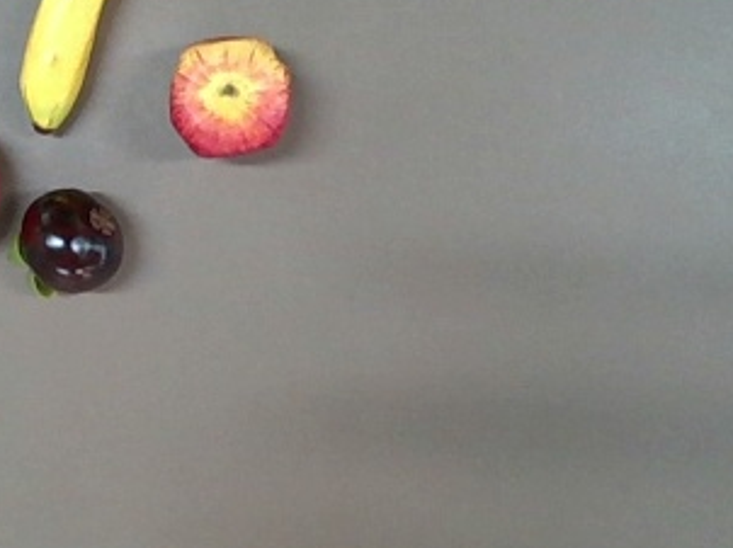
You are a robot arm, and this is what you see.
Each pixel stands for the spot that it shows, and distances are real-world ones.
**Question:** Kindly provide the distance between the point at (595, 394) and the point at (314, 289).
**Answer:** 19 cm

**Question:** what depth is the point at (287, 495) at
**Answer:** 59 cm

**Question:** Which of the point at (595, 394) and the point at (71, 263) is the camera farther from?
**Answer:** the point at (595, 394)

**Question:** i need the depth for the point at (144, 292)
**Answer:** 57 cm

